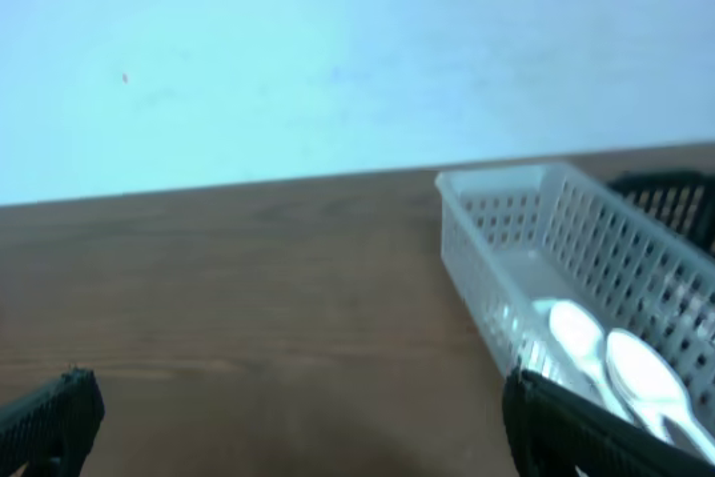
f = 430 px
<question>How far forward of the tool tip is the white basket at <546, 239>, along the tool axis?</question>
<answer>Something like 321 mm.</answer>
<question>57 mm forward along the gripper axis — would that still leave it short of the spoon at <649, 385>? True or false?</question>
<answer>True.</answer>
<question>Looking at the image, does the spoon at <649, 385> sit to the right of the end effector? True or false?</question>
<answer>True.</answer>
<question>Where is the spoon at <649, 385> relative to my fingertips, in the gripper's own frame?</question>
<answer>Move 233 mm right, 138 mm down and 142 mm forward.</answer>
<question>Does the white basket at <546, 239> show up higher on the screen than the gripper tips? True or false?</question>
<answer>True.</answer>
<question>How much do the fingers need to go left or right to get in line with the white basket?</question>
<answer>252 mm right.</answer>
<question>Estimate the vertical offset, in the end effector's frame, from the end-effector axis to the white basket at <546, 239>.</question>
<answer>Move 118 mm down.</answer>
